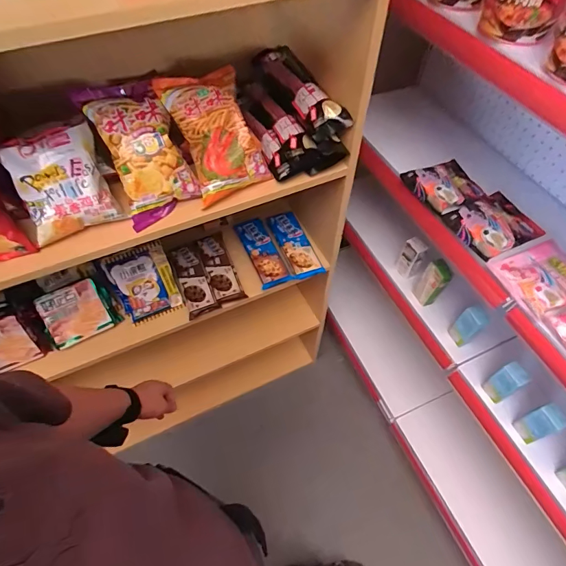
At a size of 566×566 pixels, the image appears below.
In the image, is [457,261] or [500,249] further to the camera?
[457,261]

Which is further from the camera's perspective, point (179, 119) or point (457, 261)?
point (457, 261)

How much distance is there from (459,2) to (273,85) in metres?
0.349

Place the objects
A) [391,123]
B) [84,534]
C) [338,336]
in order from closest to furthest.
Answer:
[84,534], [391,123], [338,336]

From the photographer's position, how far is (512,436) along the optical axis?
89.6 cm

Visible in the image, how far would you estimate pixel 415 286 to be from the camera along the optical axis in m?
1.071

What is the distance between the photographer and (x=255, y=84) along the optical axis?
0.819 m

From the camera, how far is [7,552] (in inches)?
7.38

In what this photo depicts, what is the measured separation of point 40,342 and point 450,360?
957mm

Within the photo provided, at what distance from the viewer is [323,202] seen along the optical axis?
2.776 feet

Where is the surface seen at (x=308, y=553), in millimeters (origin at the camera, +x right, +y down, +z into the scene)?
(93, 971, 1395)

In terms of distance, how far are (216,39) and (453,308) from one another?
34.17 inches

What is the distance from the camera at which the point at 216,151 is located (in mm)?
640

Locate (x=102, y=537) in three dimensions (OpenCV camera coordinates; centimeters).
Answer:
(-9.9, 14.0, 21.4)

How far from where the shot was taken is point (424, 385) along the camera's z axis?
137.8 cm

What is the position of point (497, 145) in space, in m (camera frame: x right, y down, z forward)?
(0.540, -0.346, 0.977)

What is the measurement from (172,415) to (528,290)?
112.8cm

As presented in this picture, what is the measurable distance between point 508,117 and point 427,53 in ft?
0.949

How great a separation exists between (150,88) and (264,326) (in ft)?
2.329

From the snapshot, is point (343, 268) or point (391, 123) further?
point (343, 268)

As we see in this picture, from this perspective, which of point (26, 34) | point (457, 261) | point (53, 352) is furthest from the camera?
point (457, 261)

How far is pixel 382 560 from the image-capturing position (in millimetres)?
1334

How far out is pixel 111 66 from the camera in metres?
0.830
